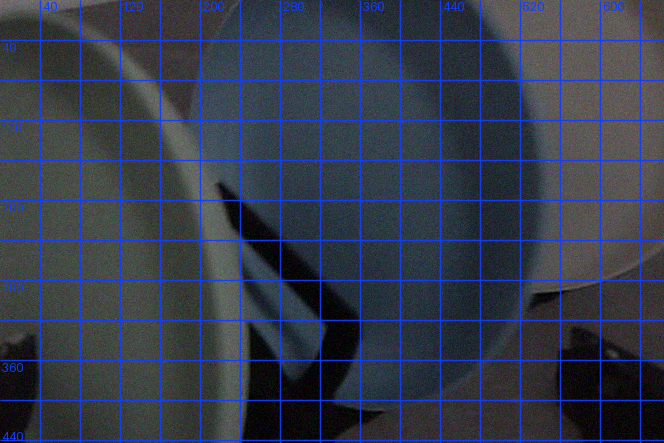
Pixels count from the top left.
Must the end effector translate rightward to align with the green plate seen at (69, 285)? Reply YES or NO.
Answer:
NO
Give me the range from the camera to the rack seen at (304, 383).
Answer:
about 35.3 cm
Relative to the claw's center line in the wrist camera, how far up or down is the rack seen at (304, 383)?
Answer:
13.0 cm down
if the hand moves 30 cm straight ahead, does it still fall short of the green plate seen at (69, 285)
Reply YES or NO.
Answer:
NO
